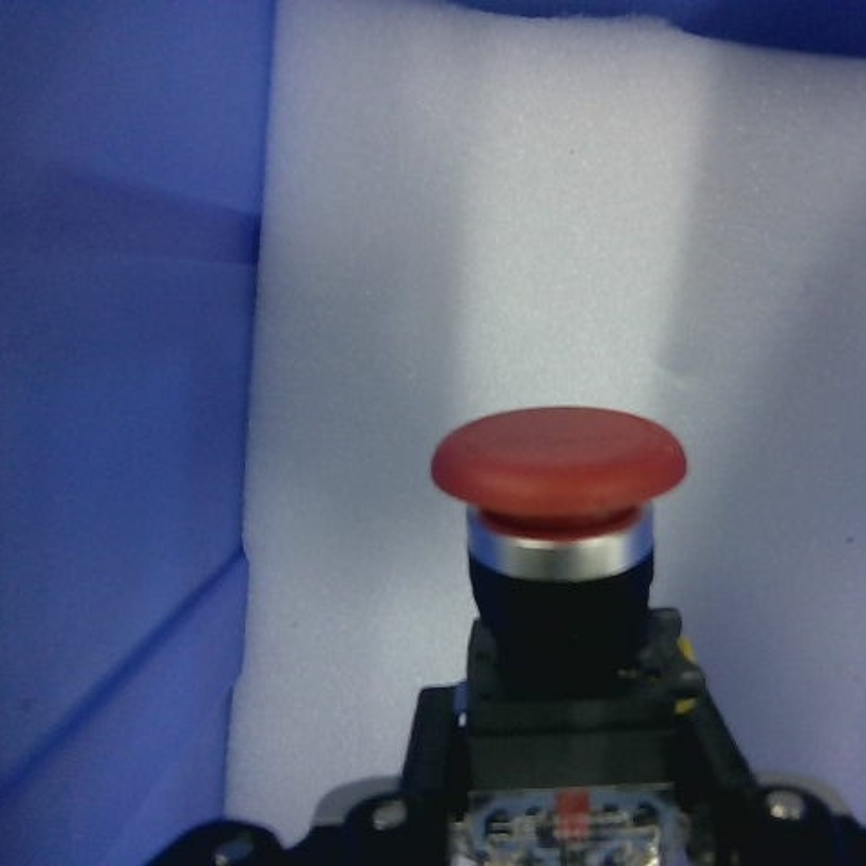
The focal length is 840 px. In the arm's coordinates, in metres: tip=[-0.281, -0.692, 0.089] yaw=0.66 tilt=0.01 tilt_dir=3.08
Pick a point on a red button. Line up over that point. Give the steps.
Red button: at (554, 468)
Where the gripper would land: (561, 735)
Gap right in the image ≈ -0.002 m
Gap up in the image ≈ 0.055 m
Image right, in the arm's axes = (cos(yaw), sin(yaw)) = (cos(0.66), sin(0.66)) = (0.790, 0.613)
Image up, in the arm's axes = (-sin(yaw), cos(yaw)) = (-0.613, 0.790)
Move = gap right * image right + gap up * image up = -0.002 * (0.790, 0.613) + 0.055 * (-0.613, 0.790) = (-0.035, 0.042) m
Target = tip + move = (-0.281, -0.692) + (-0.035, 0.042) = (-0.316, -0.650) m
Length of the move = sqrt((-0.035)^2 + 0.042^2) = 0.055 m
Lined up before moving (within 0.02 m)? 0.055 >= 0.02, so no
